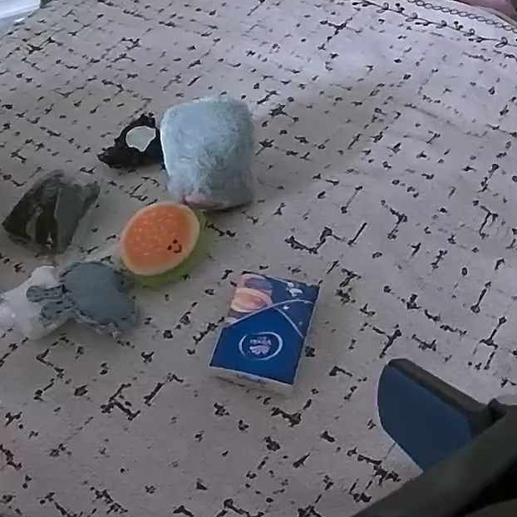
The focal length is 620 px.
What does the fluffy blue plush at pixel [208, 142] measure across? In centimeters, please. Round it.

6 cm.

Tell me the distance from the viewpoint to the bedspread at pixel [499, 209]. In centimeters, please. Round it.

42 cm.

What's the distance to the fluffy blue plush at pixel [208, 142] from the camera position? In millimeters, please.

422 mm.

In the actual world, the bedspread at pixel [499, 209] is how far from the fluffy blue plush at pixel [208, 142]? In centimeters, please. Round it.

22 cm.

